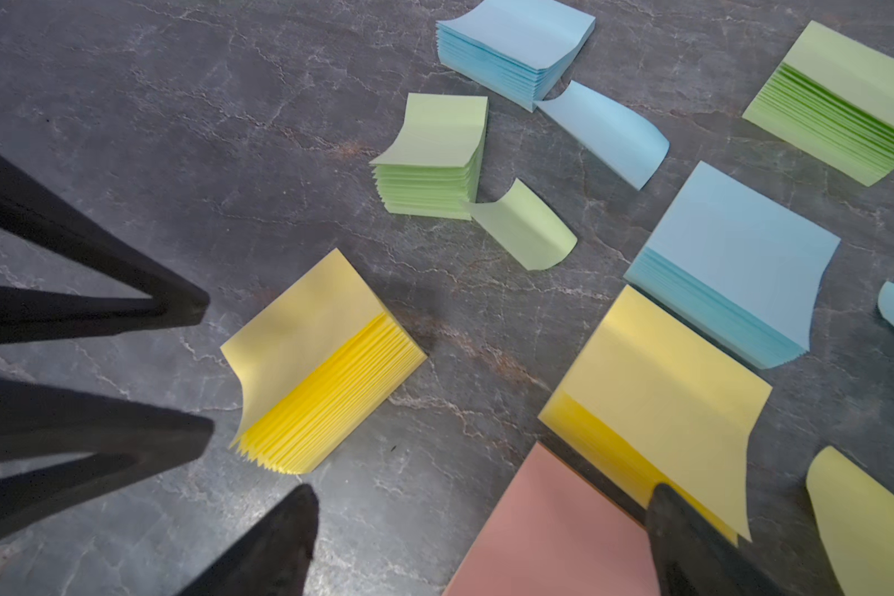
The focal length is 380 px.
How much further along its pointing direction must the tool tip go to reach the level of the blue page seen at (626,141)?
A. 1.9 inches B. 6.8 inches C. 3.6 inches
B
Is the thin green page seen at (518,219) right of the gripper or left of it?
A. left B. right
B
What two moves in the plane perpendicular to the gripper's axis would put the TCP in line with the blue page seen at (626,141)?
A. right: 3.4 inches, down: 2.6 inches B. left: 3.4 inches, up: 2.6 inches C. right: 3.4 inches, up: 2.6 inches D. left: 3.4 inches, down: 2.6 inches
C
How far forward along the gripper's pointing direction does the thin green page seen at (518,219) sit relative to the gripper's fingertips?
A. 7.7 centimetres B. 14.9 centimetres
B
